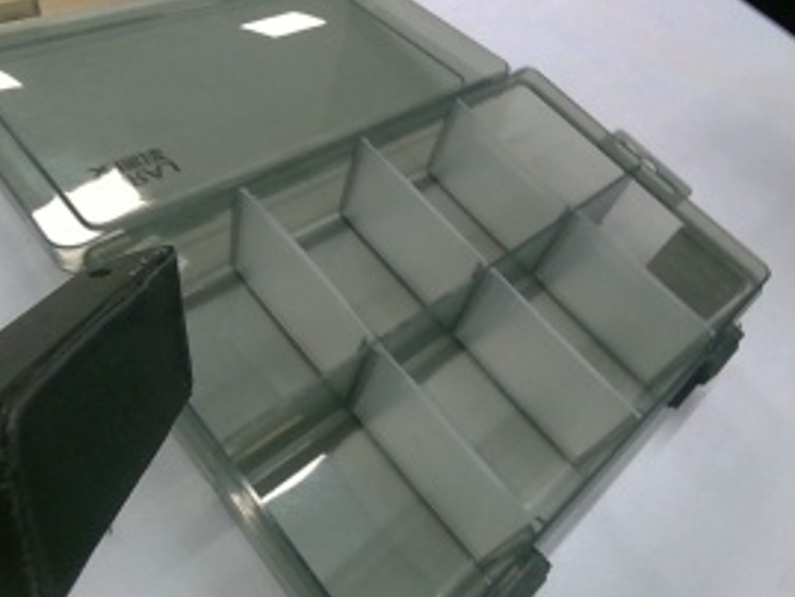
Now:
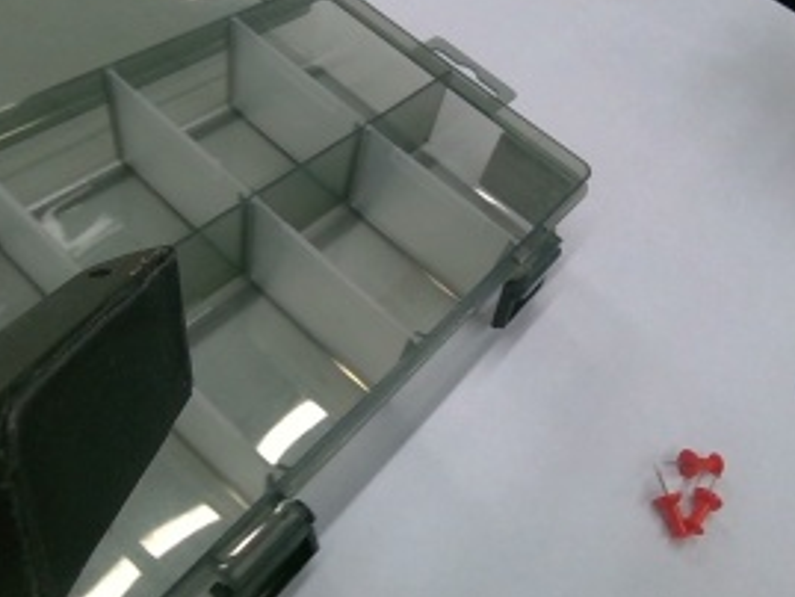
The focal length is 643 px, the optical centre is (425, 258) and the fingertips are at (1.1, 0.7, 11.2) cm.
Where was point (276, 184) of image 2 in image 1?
[505, 257]
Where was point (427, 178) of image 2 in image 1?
[628, 263]
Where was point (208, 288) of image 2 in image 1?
[423, 340]
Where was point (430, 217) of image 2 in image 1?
[620, 298]
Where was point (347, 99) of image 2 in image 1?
[528, 175]
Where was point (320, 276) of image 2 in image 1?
[543, 344]
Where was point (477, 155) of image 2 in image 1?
[648, 241]
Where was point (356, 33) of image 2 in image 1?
[545, 118]
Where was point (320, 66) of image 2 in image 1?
[504, 142]
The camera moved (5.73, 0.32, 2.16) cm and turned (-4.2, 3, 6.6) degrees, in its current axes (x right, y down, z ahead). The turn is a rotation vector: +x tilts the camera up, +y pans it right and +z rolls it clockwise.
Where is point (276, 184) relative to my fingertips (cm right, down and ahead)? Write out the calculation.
Match in image 1: (505, 257)
Lens distortion: small
With the camera's turn undone = (505, 257) rotated by (4.2, -3, -6.6) degrees = (468, 203)
Parallax in x = 468 - 276 = 192 px
Pixels from centre = 468 - 425 = 43 px
Depth = (focal length * move right - pixels from centre * move ahead) / parallax = (643 * 5.73 - 43 * 2.16) / 192 = (3684.39 - 92.88) / 192 = 3591.51 / 192 = 18.7 cm
Right of the camera = (x - centre x) * depth / focal length = (276 - 425) * 18.7 / 643 = -4.3 cm
Down from the camera = (y - centre y) * depth / focal length = (184 - 258) * 18.7 / 643 = -2.2 cm
Offset = (right, down, depth) - fingertips = (-4.3, -2.2, 18.7) - (1.1, 0.7, 11.2) = (-5.4, -2.9, 7.5) cm
Would the fingertips close on that exact spot? no
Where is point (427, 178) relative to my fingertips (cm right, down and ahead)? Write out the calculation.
Match in image 1: (628, 263)
Lens distortion: small
With the camera's turn undone = (628, 263) rotated by (4.2, -3, -6.6) degrees = (589, 195)
Parallax in x = 589 - 427 = 162 px
Pixels from centre = 589 - 425 = 164 px
Depth = (focal length * move right - pixels from centre * move ahead) / parallax = (643 * 5.73 - 164 * 2.16) / 162 = (3684.39 - 354.24) / 162 = 3330.15 / 162 = 20.6 cm
Right of the camera = (x - centre x) * depth / focal length = (427 - 425) * 20.6 / 643 = 0.1 cm
Down from the camera = (y - centre y) * depth / focal length = (178 - 258) * 20.6 / 643 = -2.6 cm
Offset = (right, down, depth) - fingertips = (0.1, -2.6, 20.6) - (1.1, 0.7, 11.2) = (-1.0, -3.3, 9.4) cm
Would the fingertips close on that exact spot? no
